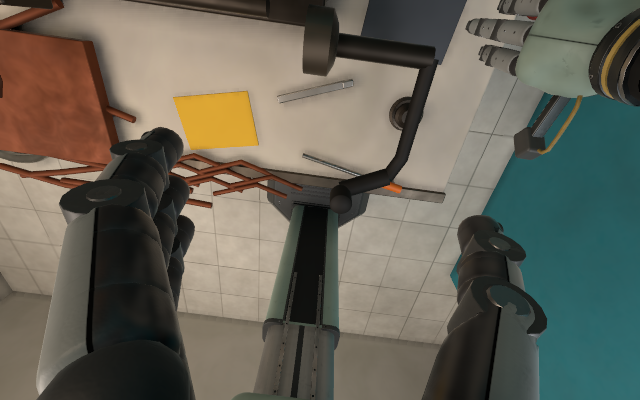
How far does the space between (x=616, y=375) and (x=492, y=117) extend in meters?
1.09

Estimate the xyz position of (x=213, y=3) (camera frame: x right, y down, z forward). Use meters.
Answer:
(-0.172, -0.317, 0.442)

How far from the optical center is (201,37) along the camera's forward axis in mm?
577

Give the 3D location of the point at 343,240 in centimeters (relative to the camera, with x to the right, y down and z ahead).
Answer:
(15.6, 26.9, 182.6)

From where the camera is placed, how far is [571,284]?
1046 mm

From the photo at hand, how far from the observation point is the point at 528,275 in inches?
49.33

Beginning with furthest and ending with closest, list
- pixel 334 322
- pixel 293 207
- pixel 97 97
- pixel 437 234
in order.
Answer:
pixel 437 234, pixel 293 207, pixel 334 322, pixel 97 97

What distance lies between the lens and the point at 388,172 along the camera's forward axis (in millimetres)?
551

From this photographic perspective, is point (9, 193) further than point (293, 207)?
Yes

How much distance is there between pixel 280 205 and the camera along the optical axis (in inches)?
55.33

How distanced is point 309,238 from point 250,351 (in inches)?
57.34

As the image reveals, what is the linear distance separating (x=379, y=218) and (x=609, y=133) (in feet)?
3.46

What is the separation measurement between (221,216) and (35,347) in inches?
65.83

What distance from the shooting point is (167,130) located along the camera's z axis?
0.382 feet

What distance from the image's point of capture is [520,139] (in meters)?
0.26

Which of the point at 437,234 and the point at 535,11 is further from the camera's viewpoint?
the point at 437,234

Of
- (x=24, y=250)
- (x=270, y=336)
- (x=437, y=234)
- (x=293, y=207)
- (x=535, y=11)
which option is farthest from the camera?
(x=24, y=250)

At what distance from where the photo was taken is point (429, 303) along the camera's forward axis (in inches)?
82.46

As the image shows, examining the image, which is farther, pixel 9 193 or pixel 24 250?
pixel 24 250

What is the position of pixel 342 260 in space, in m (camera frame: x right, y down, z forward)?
(0.157, 0.422, 1.917)

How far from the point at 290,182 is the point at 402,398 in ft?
6.63

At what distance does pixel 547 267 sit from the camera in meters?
1.16

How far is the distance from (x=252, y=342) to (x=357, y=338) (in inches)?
33.82
